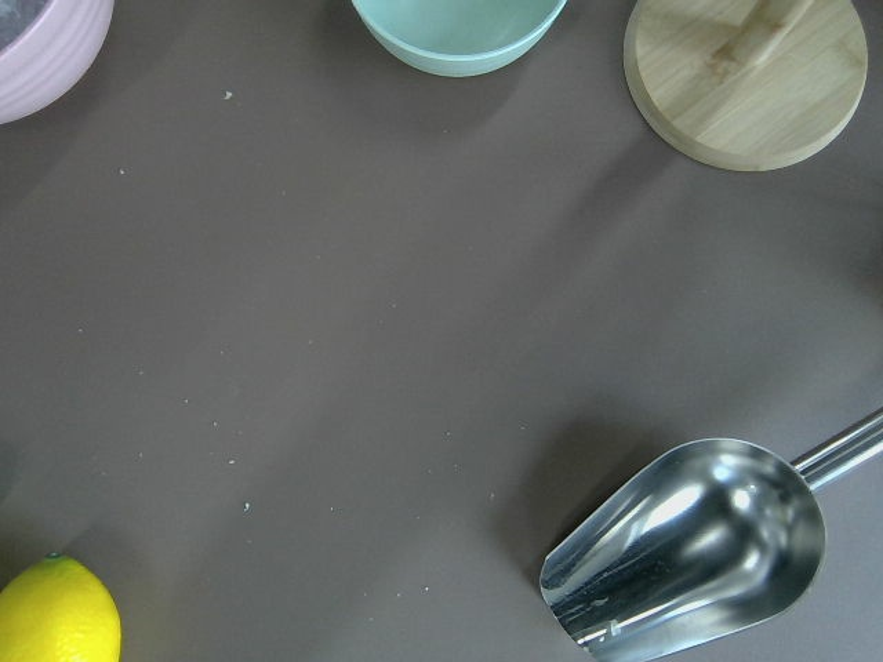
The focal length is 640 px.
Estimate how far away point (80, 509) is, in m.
0.371
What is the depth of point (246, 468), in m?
0.373
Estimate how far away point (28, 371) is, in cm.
38.3
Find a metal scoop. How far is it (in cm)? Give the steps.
Location: (707, 545)
Opposite edges: (691, 443), (754, 624)
Size in the image = √((754 - 691)² + (624 - 443)²) = 192 px
True size ≈ 9.7 cm
Depth = focal length · true size / size in the image = 640 · 9.7 / 192 = 32.3 cm
